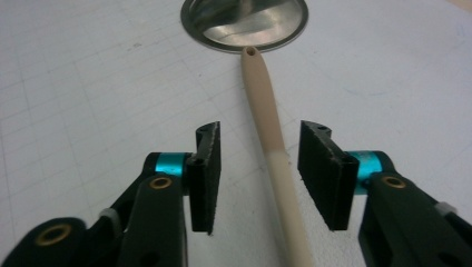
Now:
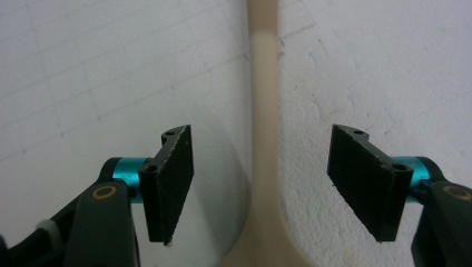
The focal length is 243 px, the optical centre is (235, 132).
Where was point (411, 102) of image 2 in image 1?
hidden
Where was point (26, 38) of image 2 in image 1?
[69, 173]
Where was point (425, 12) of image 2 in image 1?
[383, 121]
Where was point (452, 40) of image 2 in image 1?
[407, 139]
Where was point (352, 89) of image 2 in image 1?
hidden
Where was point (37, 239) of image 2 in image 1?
on the gripper
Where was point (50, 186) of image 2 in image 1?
out of view
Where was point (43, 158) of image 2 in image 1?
out of view
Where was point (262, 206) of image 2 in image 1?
out of view
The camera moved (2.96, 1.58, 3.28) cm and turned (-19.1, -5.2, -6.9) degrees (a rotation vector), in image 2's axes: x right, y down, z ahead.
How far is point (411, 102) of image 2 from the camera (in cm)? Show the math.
In image 1: hidden, so can't triangulate
Estimated depth ≈ 13.5 cm
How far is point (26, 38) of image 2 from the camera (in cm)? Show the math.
In image 1: (69, 173)
Lens distortion: small
Without the rotation = (69, 173) rotated by (19.1, 5.2, 6.9) degrees = (99, 73)
Parallax in x = 99 - 26 = 73 px
Pixels from centre = 99 - 235 = -136 px
Depth = (focal length × move right - pixels from centre × move ahead) / parallax = (243 × 2.96 - (-136) × 3.28) / 73 = (719.28 - (-446.08)) / 73 = 1165.36 / 73 = 16.0 cm
